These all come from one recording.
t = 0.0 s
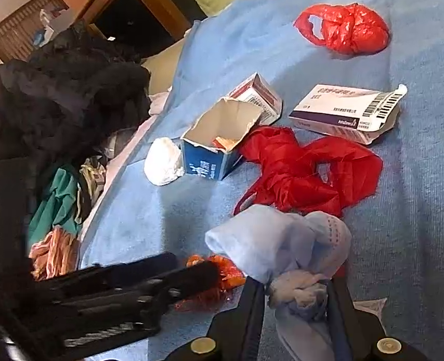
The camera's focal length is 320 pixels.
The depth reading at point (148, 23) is 1066 mm.
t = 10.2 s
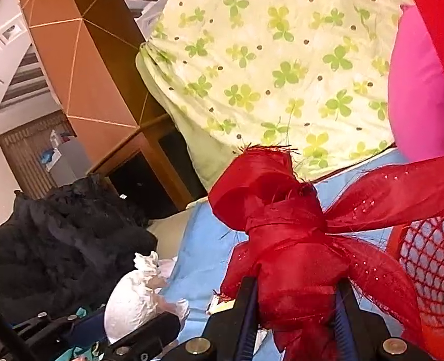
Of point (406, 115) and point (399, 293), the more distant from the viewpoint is point (406, 115).
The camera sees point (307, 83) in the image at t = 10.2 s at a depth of 1080 mm.
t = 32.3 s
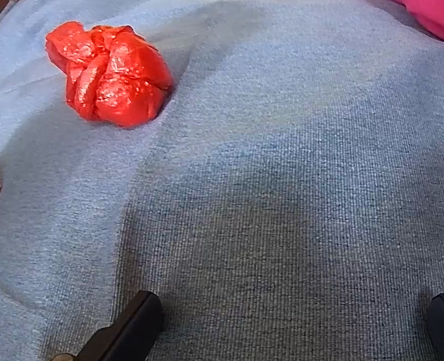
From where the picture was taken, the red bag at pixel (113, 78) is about 170 mm away.
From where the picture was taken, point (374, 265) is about 103 mm away.
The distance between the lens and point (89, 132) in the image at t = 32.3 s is 202 mm.
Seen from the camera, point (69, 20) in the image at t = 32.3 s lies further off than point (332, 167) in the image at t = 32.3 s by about 292 mm.
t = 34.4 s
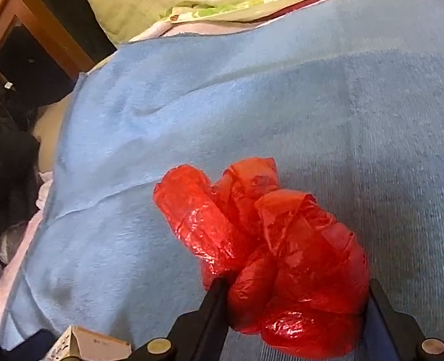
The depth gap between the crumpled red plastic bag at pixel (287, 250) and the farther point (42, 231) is 378 mm.
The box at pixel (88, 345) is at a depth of 160 mm.
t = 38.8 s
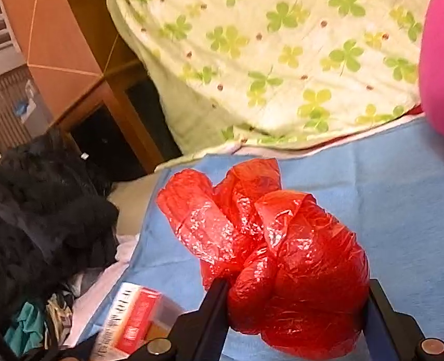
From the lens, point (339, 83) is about 779 mm away.
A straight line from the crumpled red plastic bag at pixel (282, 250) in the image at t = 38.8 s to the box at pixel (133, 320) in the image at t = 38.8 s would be 179 mm long.
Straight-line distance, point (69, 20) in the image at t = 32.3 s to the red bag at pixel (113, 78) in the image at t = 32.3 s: 377 mm.
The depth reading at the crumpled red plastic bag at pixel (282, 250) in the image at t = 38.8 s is 90 mm.
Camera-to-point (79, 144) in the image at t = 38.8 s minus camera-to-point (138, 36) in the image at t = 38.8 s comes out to 205 mm.
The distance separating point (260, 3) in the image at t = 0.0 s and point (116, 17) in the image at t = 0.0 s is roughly 702 mm.
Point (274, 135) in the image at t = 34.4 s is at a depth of 233 mm.
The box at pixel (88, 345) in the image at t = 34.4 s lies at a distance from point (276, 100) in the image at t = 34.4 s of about 231 mm.
